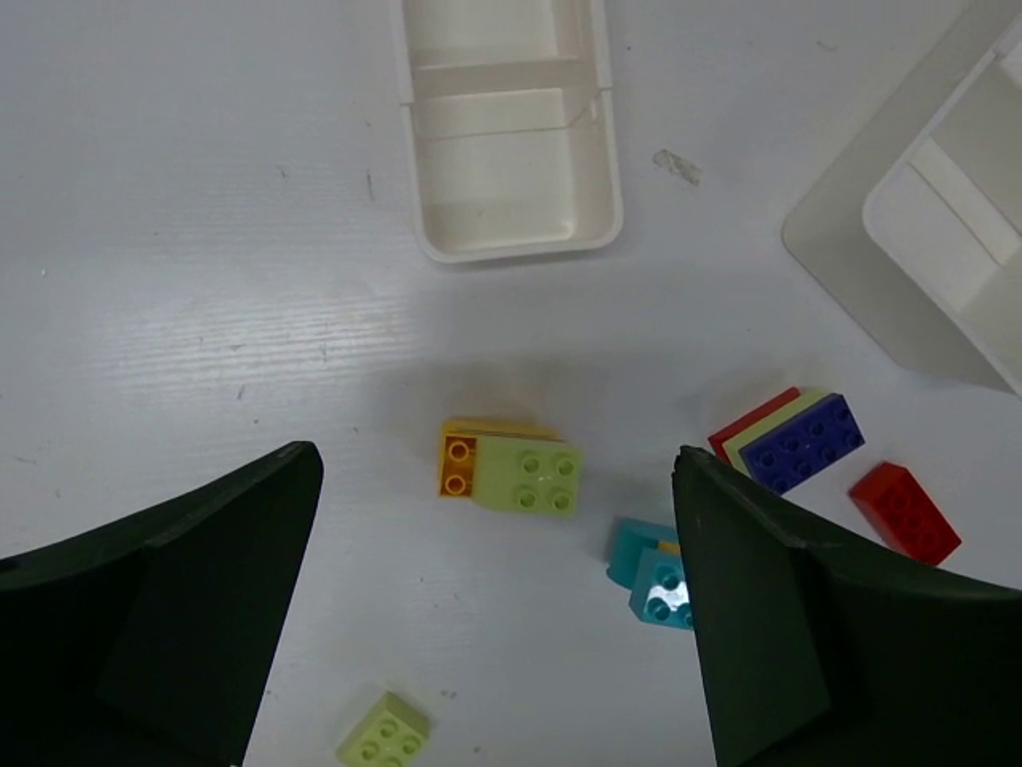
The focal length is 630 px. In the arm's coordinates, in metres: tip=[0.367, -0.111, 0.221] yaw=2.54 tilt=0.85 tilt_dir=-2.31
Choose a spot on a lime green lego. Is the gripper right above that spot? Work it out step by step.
Lime green lego: pixel (522, 475)
Spot straight below the gripper: (447, 401)
Error right in the image ≈ 0.032 m
Error up in the image ≈ -0.029 m
Image right, in the arm's axes = (cos(yaw), sin(yaw)) = (cos(2.54), sin(2.54)) = (-0.824, 0.566)
Image up, in the arm's axes = (-sin(yaw), cos(yaw)) = (-0.566, -0.824)
Move = error right × image right + error up × image up = 0.032 × (-0.824, 0.566) + (-0.029) × (-0.566, -0.824) = (-0.010, 0.042) m
New position = tip + move = (0.367, -0.111) + (-0.010, 0.042) = (0.357, -0.069) m
Distance to move = √((-0.010)² + 0.042²) = 0.043 m
Lined up (within 0.02 m)? 0.043 ≥ 0.02, so no
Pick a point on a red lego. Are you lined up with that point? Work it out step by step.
Red lego: pixel (746, 422)
Spot straight below the gripper: (447, 401)
Error right in the image ≈ 0.176 m
Error up in the image ≈ -0.013 m
Image right, in the arm's axes = (cos(yaw), sin(yaw)) = (cos(2.54), sin(2.54)) = (-0.824, 0.566)
Image up, in the arm's axes = (-sin(yaw), cos(yaw)) = (-0.566, -0.824)
Move = error right × image right + error up × image up = 0.176 × (-0.824, 0.566) + (-0.013) × (-0.566, -0.824) = (-0.138, 0.110) m
New position = tip + move = (0.367, -0.111) + (-0.138, 0.110) = (0.229, -0.001) m
Distance to move = √((-0.138)² + 0.110²) = 0.176 m
Lined up (within 0.02 m)? 0.176 ≥ 0.02, so no
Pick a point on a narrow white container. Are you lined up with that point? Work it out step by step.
Narrow white container: pixel (505, 79)
Spot straight below the gripper: (447, 401)
Error right in the image ≈ 0.029 m
Error up in the image ≈ 0.170 m
Image right, in the arm's axes = (cos(yaw), sin(yaw)) = (cos(2.54), sin(2.54)) = (-0.824, 0.566)
Image up, in the arm's axes = (-sin(yaw), cos(yaw)) = (-0.566, -0.824)
Move = error right × image right + error up × image up = 0.029 × (-0.824, 0.566) + 0.170 × (-0.566, -0.824) = (-0.120, -0.124) m
New position = tip + move = (0.367, -0.111) + (-0.120, -0.124) = (0.247, -0.235) m
Distance to move = √((-0.120)² + (-0.124)²) = 0.173 m
Lined up (within 0.02 m)? 0.173 ≥ 0.02, so no
